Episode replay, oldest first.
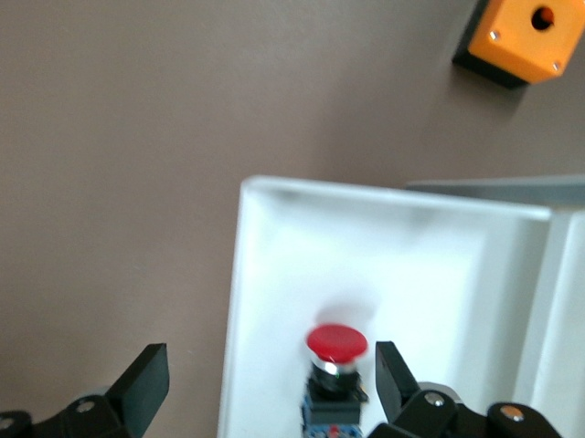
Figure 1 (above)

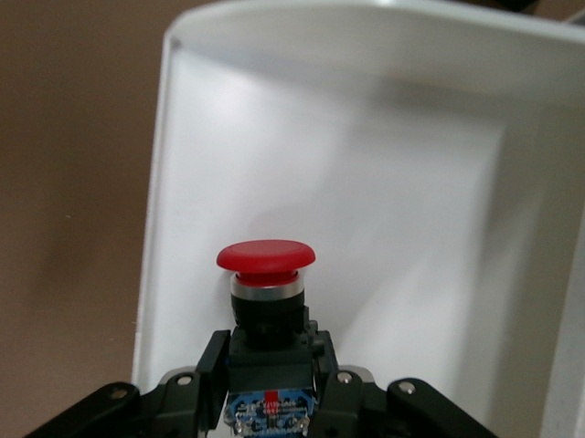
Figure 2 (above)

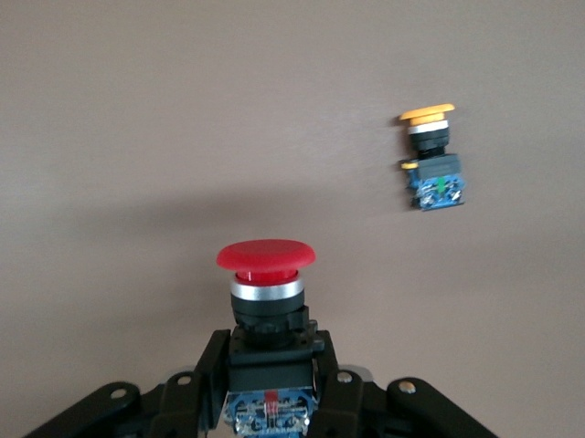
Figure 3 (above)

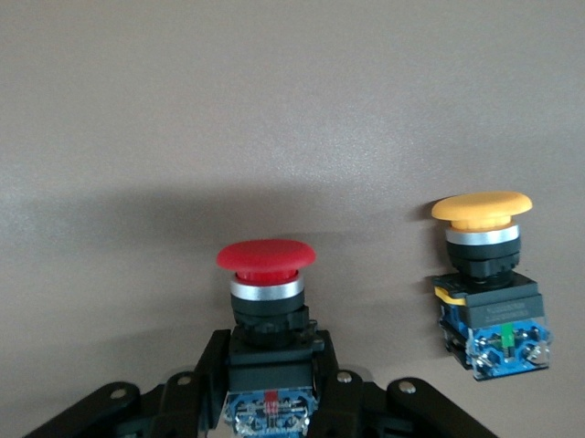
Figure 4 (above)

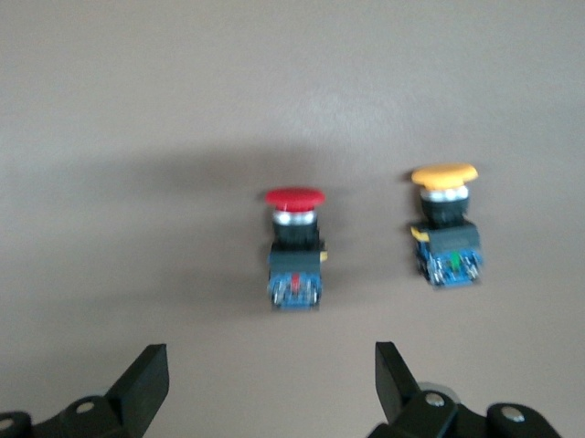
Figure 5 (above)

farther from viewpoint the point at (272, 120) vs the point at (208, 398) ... The point at (208, 398).
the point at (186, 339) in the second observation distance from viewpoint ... 154 mm.
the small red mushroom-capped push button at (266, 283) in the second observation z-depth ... 133 mm.
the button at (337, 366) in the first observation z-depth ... 211 mm.
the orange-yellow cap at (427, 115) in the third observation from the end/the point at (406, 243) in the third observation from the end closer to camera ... The orange-yellow cap at (427, 115) in the third observation from the end.
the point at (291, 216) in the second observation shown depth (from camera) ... 155 mm.
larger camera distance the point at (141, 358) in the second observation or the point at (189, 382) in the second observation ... The point at (141, 358) in the second observation.
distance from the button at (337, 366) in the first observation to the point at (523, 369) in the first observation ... 107 mm.
